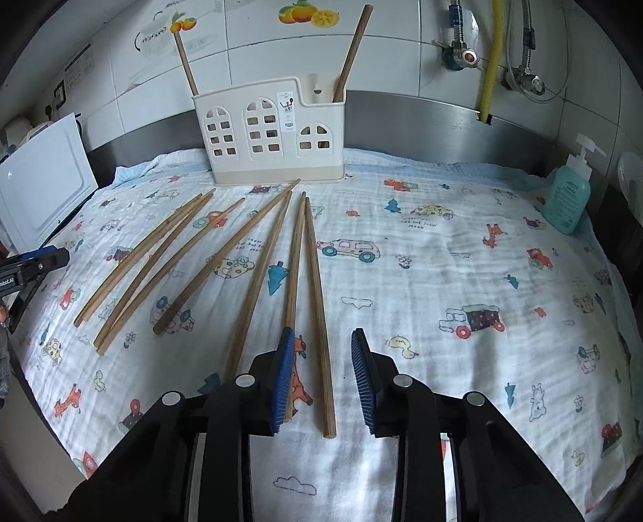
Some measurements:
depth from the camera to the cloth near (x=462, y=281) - 18.1 cm
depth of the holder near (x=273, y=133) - 26.0 cm
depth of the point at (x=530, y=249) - 20.5 cm
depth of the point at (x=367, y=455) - 10.2 cm
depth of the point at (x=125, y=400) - 11.6 cm
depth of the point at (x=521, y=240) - 21.6 cm
